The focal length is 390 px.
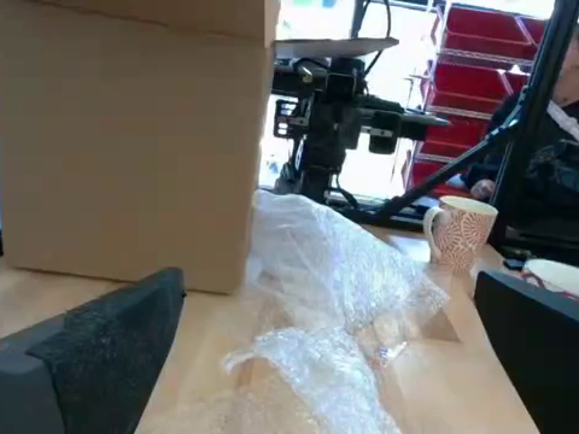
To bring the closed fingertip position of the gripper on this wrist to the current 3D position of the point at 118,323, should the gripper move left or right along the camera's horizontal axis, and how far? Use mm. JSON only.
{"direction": "left", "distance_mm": 44}

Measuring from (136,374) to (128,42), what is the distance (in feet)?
1.107

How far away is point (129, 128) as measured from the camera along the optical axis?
1.193 ft

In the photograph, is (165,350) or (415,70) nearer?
(165,350)

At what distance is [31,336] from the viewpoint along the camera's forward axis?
67mm

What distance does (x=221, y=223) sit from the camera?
1.304 feet

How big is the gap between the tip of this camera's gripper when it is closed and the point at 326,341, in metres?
0.277

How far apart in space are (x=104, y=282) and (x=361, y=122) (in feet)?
1.341

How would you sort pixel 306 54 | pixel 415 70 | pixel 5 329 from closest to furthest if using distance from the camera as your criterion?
pixel 5 329
pixel 306 54
pixel 415 70

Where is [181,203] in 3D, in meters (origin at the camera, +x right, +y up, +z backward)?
(-0.107, 0.014, -0.389)

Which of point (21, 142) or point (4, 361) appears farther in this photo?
point (21, 142)

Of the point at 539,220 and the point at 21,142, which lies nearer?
the point at 21,142

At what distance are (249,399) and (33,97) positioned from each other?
12.71 inches

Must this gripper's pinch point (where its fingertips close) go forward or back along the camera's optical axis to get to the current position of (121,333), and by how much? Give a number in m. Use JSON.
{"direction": "back", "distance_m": 0.038}

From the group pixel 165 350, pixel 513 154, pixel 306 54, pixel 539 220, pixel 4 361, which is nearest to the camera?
pixel 4 361

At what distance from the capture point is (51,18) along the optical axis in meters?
0.332

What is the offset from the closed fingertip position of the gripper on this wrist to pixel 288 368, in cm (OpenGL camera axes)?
(-1.3, -10.6, -21.5)

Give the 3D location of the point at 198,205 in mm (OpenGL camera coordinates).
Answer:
(-90, 11, -390)

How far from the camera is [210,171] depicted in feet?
1.243

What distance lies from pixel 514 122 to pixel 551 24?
175mm

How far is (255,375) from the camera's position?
12.46 inches

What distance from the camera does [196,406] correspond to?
280 millimetres

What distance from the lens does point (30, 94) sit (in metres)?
0.352

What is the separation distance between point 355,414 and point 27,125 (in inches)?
14.93

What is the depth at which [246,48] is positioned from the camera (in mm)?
344

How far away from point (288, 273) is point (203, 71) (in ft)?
0.805

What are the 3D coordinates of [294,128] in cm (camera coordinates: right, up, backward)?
(0.9, 13.7, -60.4)
